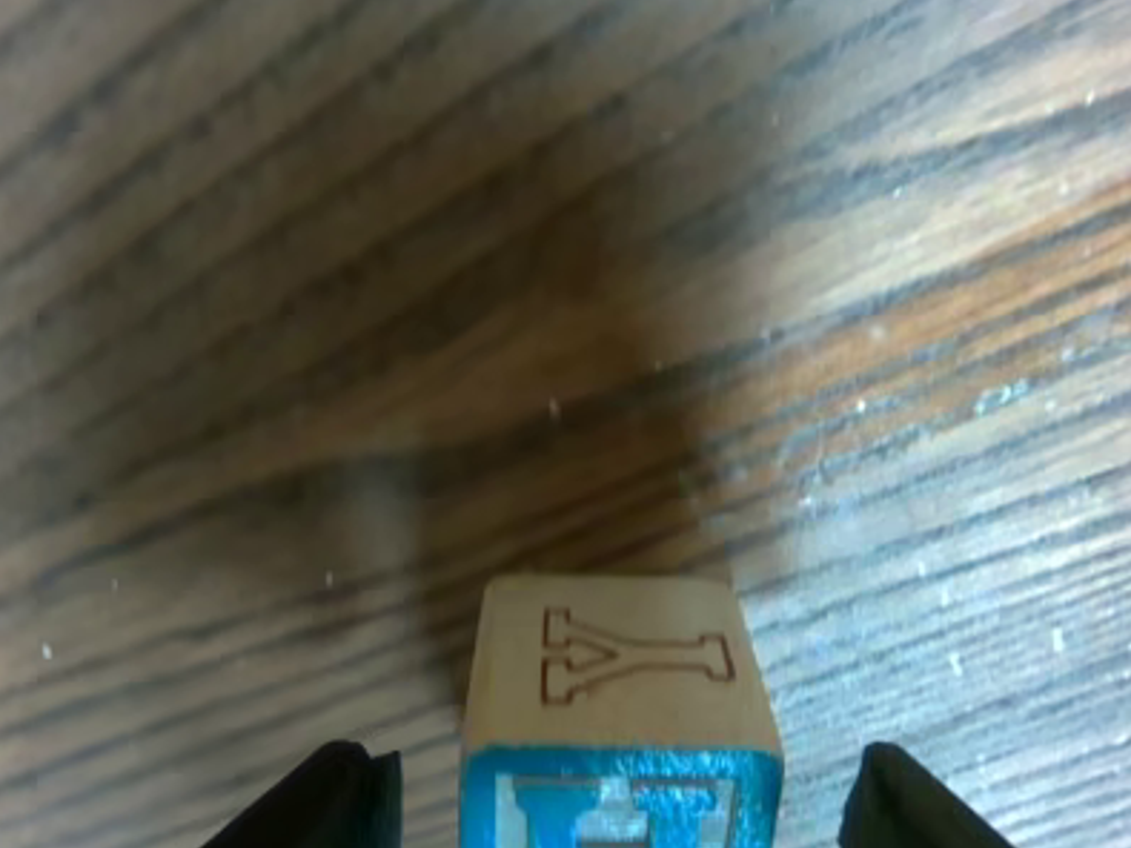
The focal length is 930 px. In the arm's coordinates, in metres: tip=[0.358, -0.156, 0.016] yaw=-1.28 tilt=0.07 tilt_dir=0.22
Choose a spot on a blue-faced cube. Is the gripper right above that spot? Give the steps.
Blue-faced cube: pixel (622, 774)
Going straight down, the gripper lands at: (580, 795)
Error right in the image ≈ 0.004 m
Error up in the image ≈ 0.008 m
Image right, in the arm's axes = (cos(yaw), sin(yaw)) = (cos(-1.28), sin(-1.28)) = (0.287, -0.958)
Image up, in the arm's axes = (-sin(yaw), cos(yaw)) = (0.958, 0.287)
Move = error right × image right + error up × image up = 0.004 × (0.287, -0.958) + 0.008 × (0.958, 0.287) = (0.009, -0.002) m
Goal = tip + move = (0.358, -0.156) + (0.009, -0.002) = (0.367, -0.158) m
Length of the move = √(0.009² + (-0.002)²) = 0.009 m
Lined up (within 0.02 m)? 0.009 < 0.02, so yes
